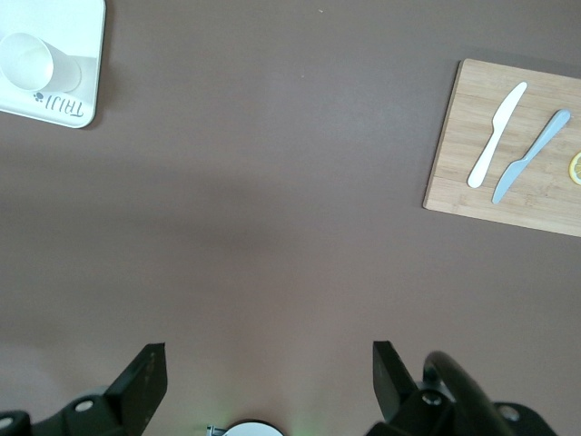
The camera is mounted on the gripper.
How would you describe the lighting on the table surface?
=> Dim and uneven, with soft shadows.
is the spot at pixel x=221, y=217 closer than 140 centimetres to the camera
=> Yes.
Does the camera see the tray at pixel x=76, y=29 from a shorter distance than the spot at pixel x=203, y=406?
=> Yes.
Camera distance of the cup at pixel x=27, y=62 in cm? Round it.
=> 55
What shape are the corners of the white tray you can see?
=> The visible corner of the white tray is rounded.
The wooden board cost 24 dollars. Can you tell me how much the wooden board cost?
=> The wooden board cost 24 dollars.
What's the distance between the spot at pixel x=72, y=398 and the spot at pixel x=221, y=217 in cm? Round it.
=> 49
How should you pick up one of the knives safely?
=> Grip it by the handle and keep the blade pointed away from people.
